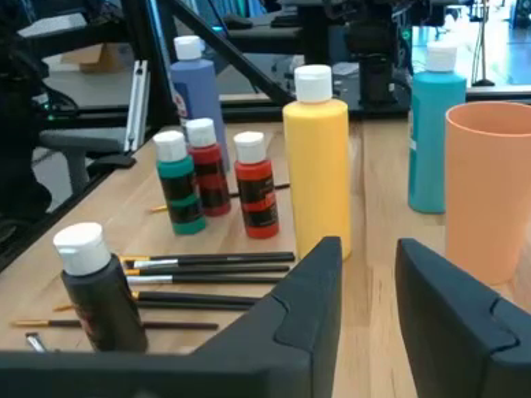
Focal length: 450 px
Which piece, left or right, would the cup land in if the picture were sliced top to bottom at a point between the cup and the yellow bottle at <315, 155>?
right
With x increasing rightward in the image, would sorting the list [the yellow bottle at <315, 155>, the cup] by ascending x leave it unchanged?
yes
